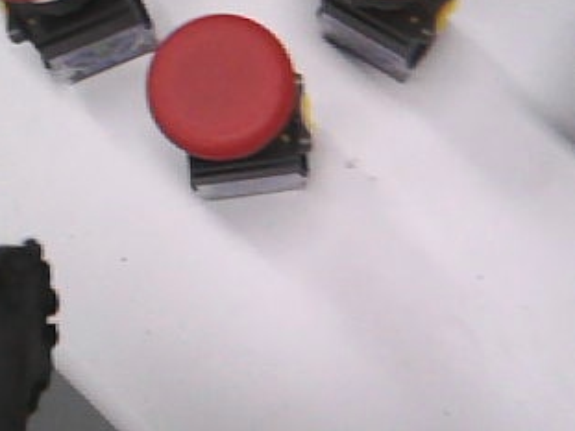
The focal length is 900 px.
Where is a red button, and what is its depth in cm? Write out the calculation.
Position in the image: (219, 76)
Edges: (148, 87), (294, 87)
Apparent size = 294 - 148 = 146 px
Physical size: about 3.7 cm
Distance = focal length * physical size / apparent size = 900 * 3.7 / 146 = 22.8 cm
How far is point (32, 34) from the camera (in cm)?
27.3
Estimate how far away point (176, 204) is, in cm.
29.4
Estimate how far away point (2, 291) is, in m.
0.10
